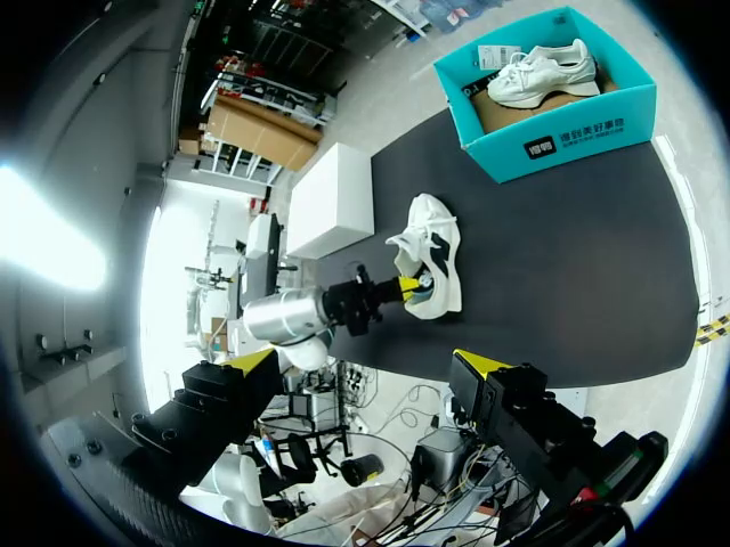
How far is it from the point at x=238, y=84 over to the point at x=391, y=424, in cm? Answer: Roughly 412.8 centimeters in a straight line.
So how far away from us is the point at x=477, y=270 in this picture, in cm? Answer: Estimated at 46.3 centimeters.
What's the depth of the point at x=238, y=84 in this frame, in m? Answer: Roughly 2.158 meters from the viewpoint.
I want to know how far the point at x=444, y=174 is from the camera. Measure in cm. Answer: Maybe 54.9 centimeters.
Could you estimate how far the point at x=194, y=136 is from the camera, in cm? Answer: 316.2 centimeters from the camera.
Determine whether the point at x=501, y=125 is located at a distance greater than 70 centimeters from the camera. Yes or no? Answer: no
